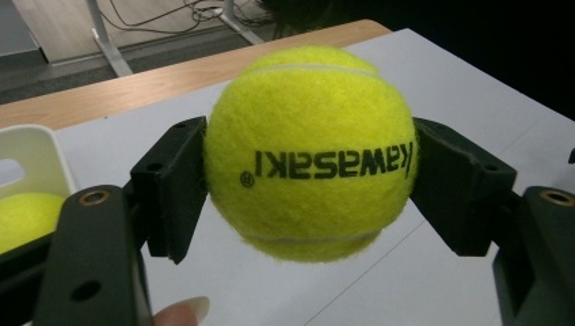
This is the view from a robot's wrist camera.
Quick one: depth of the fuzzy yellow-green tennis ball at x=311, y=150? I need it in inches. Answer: Depth: 2.5 in.
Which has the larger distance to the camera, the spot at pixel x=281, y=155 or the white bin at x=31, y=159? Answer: Looks like the white bin at x=31, y=159.
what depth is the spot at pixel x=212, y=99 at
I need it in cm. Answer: The camera is 38.4 cm from the spot at pixel x=212, y=99.
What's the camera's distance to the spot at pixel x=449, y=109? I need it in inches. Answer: Roughly 17.6 in.
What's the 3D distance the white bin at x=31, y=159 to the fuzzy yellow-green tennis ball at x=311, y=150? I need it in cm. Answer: roughly 23.4 cm
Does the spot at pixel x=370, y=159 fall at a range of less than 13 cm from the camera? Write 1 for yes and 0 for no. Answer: 1
